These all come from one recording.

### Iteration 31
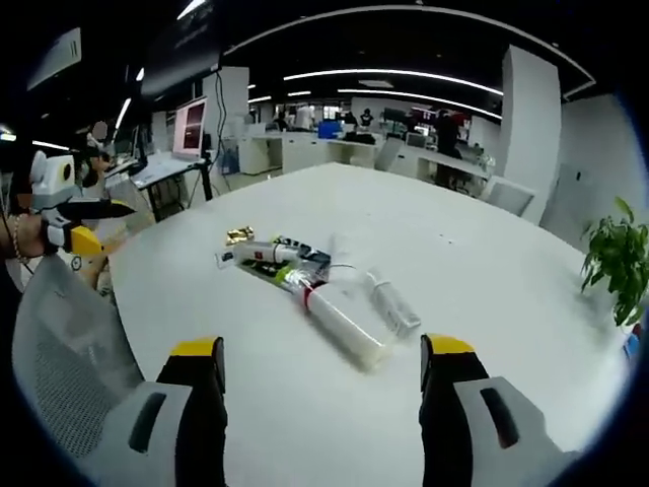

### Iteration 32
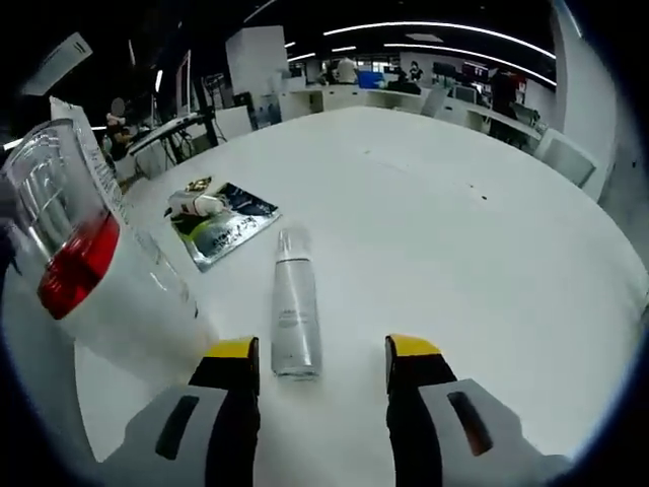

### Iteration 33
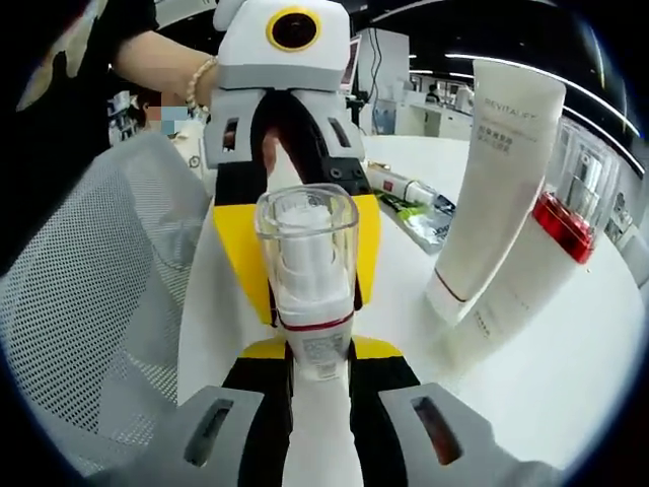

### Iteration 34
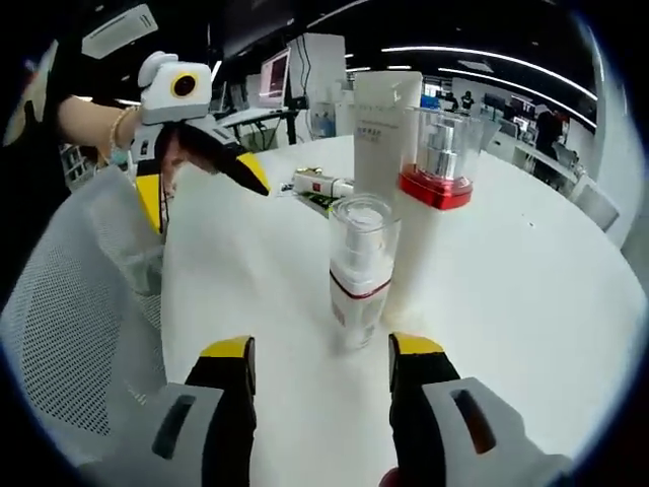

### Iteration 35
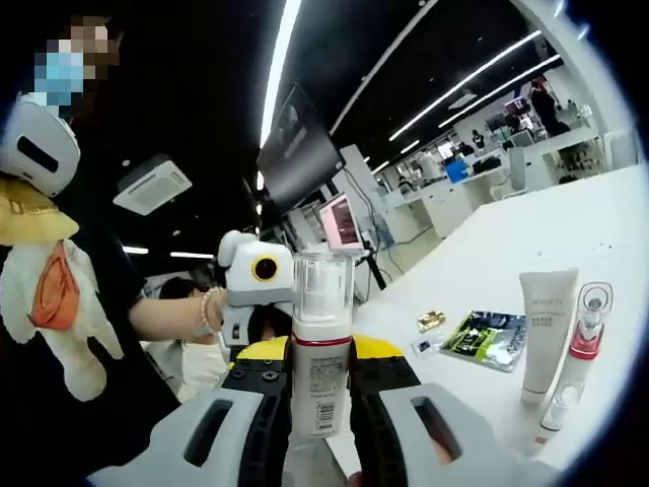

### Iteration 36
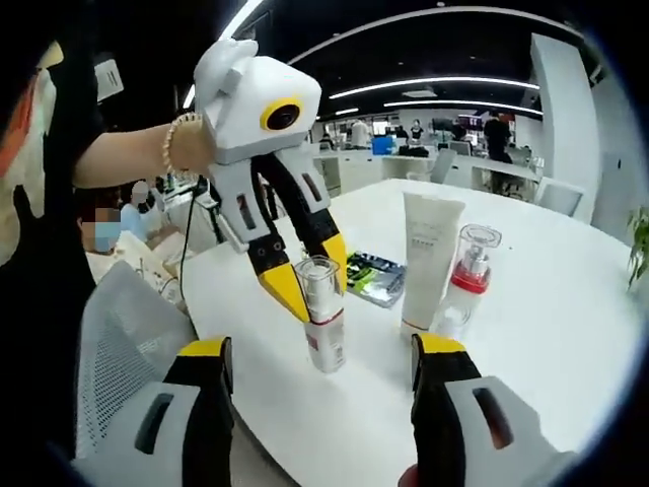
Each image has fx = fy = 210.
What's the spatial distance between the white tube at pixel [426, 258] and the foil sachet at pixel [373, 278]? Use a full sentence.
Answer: Measured point to point, the white tube at pixel [426, 258] and the foil sachet at pixel [373, 278] are 19.4 cm apart.
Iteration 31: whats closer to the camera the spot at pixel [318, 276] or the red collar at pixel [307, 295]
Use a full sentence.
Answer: Of the red collar at pixel [307, 295] and the spot at pixel [318, 276], the one nearer the lens is the red collar at pixel [307, 295].
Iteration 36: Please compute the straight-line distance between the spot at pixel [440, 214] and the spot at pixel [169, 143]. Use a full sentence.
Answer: The vector from the spot at pixel [440, 214] to the spot at pixel [169, 143] has a length of 26.1 cm.
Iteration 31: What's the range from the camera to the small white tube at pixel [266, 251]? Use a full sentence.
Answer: Looking through the camera, the small white tube at pixel [266, 251] is about 36.6 cm away.
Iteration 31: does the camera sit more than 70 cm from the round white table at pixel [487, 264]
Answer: No
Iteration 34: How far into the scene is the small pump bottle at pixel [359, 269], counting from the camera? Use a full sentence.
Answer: The small pump bottle at pixel [359, 269] lies at roughly 9.8 cm from the camera.
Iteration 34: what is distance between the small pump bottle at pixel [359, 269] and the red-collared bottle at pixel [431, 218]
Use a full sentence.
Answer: The real-world distance between the small pump bottle at pixel [359, 269] and the red-collared bottle at pixel [431, 218] is approximately 4.6 cm.
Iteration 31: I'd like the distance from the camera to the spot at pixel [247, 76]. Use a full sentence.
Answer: The distance from the camera to the spot at pixel [247, 76] comes out to 349.4 cm.
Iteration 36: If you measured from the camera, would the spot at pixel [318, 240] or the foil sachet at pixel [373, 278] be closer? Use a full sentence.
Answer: Of the spot at pixel [318, 240] and the foil sachet at pixel [373, 278], the camera is closer to the spot at pixel [318, 240].
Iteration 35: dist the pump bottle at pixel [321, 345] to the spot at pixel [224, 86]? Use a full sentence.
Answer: The 3D distance between the pump bottle at pixel [321, 345] and the spot at pixel [224, 86] comes to 247.2 cm.
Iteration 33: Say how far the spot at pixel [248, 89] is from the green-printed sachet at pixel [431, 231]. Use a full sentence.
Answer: The segment joining the spot at pixel [248, 89] and the green-printed sachet at pixel [431, 231] has a length of 23.9 cm.
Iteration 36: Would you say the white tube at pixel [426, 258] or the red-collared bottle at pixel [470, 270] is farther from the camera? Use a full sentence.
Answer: Of the white tube at pixel [426, 258] and the red-collared bottle at pixel [470, 270], the one farther from the camera is the white tube.
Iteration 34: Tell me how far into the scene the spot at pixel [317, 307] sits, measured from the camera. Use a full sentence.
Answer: The spot at pixel [317, 307] is at a depth of 19.6 cm.
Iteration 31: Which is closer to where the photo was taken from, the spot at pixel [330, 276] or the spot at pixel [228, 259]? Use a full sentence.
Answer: Between the spot at pixel [330, 276] and the spot at pixel [228, 259], the lens is nearest to the spot at pixel [330, 276].
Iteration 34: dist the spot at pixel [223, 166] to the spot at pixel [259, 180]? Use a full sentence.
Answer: distance from the spot at pixel [223, 166] to the spot at pixel [259, 180] is roughly 4.3 cm
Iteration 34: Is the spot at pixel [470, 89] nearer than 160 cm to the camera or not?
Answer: No
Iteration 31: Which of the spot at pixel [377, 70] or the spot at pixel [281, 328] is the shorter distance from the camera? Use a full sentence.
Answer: In the comparison between the spot at pixel [377, 70] and the spot at pixel [281, 328], the closer to the camera is the spot at pixel [281, 328].
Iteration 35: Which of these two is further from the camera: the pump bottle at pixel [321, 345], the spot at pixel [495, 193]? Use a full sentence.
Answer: Comparing how far the pump bottle at pixel [321, 345] and the spot at pixel [495, 193] are from the camera, the farther is the spot at pixel [495, 193].
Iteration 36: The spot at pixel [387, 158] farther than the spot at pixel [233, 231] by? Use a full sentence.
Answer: The additional distance from the camera to the spot at pixel [387, 158], beyond the spot at pixel [233, 231], is 236.8 cm.
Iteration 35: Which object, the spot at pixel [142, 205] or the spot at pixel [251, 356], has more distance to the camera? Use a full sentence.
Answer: From the camera's viewpoint, the farther of the spot at pixel [142, 205] and the spot at pixel [251, 356] is the spot at pixel [142, 205].
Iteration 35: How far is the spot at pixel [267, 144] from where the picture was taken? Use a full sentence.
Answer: The distance between the lens and the spot at pixel [267, 144] is 92.7 cm.
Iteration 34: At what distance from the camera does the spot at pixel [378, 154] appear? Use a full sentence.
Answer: Relative to the camera, the spot at pixel [378, 154] sits at a depth of 13.4 cm.
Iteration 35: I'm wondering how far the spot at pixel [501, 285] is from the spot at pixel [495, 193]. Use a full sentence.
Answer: The vector from the spot at pixel [495, 193] to the spot at pixel [501, 285] has a length of 225.7 cm.
